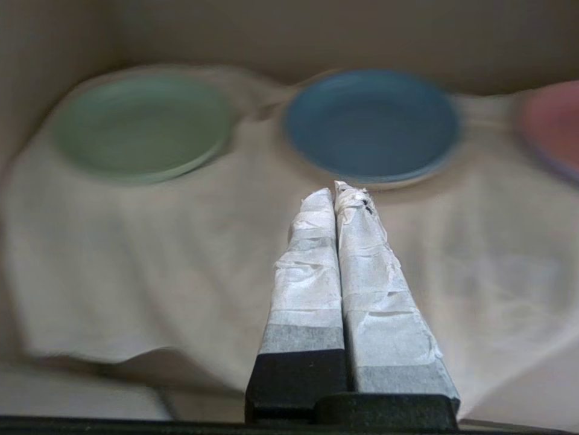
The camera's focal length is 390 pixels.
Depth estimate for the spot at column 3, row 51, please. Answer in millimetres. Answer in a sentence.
From the lens, the spot at column 3, row 51 is about 421mm away.
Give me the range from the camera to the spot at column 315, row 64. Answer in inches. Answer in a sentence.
Along the camera's viewing axis, the spot at column 315, row 64 is 24.5in out.
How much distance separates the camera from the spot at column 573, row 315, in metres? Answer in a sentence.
The spot at column 573, row 315 appears at a camera distance of 0.404m.
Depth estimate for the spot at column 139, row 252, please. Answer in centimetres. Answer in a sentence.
Along the camera's viewing axis, the spot at column 139, row 252 is 42.2cm out.
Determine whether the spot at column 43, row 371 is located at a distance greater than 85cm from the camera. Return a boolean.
False
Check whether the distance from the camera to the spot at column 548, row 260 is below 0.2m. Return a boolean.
False
